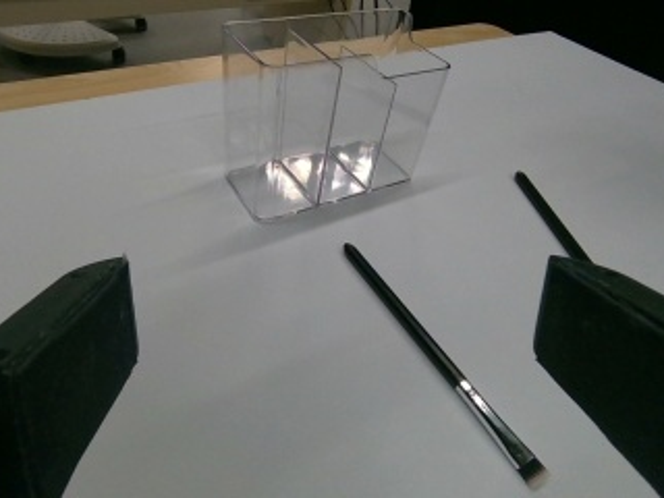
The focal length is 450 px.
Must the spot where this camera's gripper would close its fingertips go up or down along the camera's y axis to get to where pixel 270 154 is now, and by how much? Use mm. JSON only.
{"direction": "up", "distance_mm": 60}

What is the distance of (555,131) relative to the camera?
1.399 ft

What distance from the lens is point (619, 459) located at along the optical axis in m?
0.21

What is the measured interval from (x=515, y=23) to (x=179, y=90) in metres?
1.37

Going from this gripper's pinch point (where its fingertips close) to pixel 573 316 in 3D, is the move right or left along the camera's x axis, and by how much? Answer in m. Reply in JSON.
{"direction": "right", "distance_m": 0.046}

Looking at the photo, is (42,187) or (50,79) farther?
(50,79)

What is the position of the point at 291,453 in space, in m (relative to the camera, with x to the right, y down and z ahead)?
(-0.017, 0.085, 0.185)

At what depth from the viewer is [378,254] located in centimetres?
27.8

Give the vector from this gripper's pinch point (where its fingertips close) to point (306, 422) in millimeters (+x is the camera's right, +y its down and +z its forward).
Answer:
(-10, 68, 82)

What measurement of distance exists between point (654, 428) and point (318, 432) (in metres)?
0.14

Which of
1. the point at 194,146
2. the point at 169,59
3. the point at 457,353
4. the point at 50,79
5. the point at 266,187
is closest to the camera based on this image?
the point at 457,353

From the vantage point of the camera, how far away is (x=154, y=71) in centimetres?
44.7

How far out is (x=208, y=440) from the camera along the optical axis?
18.3cm

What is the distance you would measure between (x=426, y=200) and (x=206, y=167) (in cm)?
15.7

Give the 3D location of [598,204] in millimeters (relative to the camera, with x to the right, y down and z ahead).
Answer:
(196, -33, 352)

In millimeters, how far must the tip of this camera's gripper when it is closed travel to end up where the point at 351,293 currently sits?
140

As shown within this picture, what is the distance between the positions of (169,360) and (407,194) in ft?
0.65

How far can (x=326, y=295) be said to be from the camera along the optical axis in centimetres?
24.9

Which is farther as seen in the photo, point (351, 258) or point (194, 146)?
point (194, 146)

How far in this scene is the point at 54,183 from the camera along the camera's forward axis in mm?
278

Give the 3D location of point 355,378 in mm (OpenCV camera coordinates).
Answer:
(11, 61, 215)

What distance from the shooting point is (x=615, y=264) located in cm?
30.4

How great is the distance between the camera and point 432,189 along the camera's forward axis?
0.33 m

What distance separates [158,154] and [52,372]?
0.28 metres

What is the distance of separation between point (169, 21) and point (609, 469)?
237.8 centimetres

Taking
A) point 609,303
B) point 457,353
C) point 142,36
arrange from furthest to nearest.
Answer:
point 142,36 > point 457,353 > point 609,303

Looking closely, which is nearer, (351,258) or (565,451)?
(565,451)
